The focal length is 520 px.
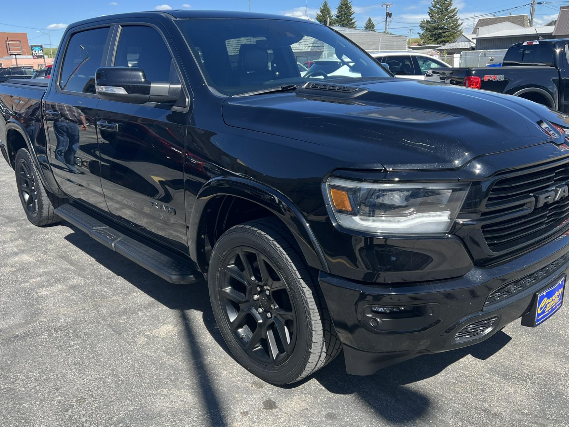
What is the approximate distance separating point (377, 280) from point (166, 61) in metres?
1.98

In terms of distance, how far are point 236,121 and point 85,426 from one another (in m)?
1.63

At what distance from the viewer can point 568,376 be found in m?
2.72

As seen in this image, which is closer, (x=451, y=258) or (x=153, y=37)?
(x=451, y=258)

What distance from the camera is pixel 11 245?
16.4 ft

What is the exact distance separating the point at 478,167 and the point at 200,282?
256cm

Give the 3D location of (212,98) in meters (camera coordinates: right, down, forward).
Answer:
(-0.39, -0.63, 2.80)

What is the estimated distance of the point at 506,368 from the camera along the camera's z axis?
282 cm

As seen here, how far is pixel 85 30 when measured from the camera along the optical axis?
166 inches

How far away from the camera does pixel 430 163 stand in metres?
2.03

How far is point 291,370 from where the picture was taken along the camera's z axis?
251 centimetres

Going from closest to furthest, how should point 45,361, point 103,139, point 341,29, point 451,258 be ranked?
1. point 451,258
2. point 45,361
3. point 103,139
4. point 341,29

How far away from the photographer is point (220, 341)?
125 inches

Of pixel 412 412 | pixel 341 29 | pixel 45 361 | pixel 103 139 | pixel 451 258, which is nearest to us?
pixel 451 258

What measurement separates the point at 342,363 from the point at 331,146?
134 cm

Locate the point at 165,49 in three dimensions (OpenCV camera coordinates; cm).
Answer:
(-73, -101, 318)

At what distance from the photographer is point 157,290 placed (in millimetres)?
3942

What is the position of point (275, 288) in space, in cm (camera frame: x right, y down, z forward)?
(-5, 36, 250)

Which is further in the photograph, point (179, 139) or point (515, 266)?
point (179, 139)

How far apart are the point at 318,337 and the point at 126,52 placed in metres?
2.45

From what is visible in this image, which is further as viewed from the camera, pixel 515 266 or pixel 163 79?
pixel 163 79

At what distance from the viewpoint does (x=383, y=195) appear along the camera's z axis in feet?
6.66

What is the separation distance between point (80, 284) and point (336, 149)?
9.11 ft
